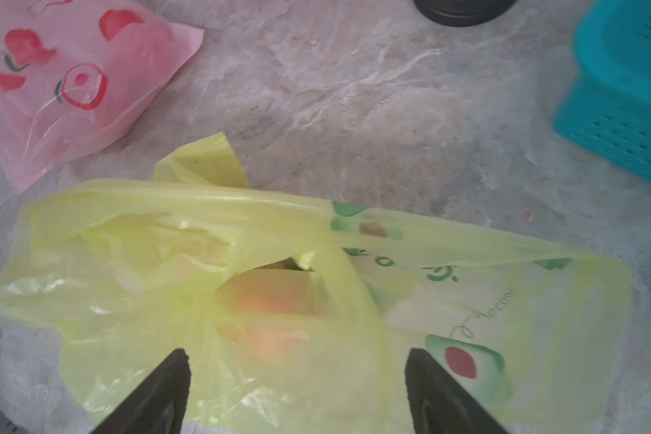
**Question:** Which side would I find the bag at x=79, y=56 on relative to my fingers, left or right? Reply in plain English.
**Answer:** With respect to the fingers, the bag at x=79, y=56 is located on the left.

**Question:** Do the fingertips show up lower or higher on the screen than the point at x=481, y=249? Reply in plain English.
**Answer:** The fingertips are lower in the picture.

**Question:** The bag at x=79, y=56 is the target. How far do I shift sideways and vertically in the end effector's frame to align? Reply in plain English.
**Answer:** The sideways and vertical offset from the gripper's axis to the bag at x=79, y=56 is 25.0 centimetres to the left and 8.6 centimetres up.

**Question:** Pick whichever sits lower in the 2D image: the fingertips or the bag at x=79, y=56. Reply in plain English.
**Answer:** The fingertips are lower in the 2D image.

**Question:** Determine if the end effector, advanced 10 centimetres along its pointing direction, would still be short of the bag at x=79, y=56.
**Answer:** Yep

